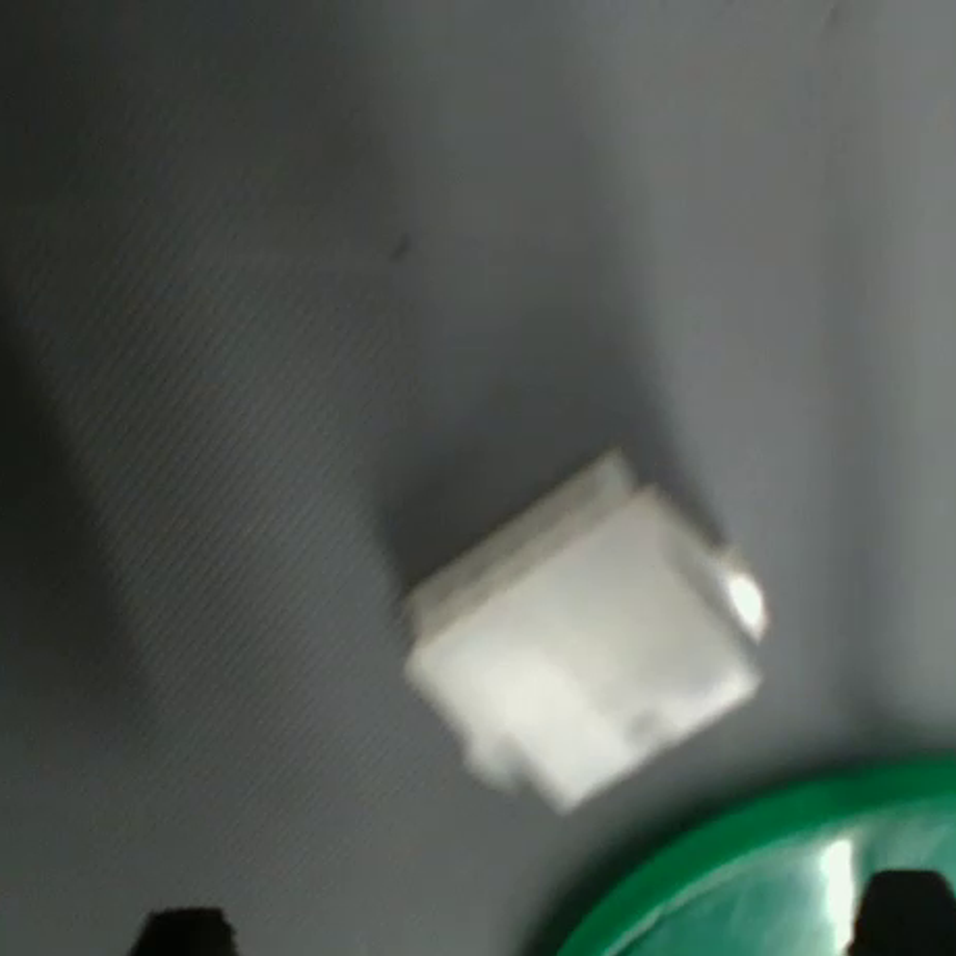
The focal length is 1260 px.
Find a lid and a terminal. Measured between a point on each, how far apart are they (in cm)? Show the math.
Lid: at (738, 925), depth ≈ 14.6 cm
Terminal: at (582, 634), depth ≈ 11.8 cm
Difference in the image plane ≈ 4.1 cm
Depth difference = 14.6 − 11.8 = 2.8 cm
Total distance = √(difference in the image plane² + depth difference²) = √(4.1² + 2.8²) = 5.0 cm
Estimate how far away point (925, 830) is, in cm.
14.2
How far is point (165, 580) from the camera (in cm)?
12.2
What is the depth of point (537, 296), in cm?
11.3
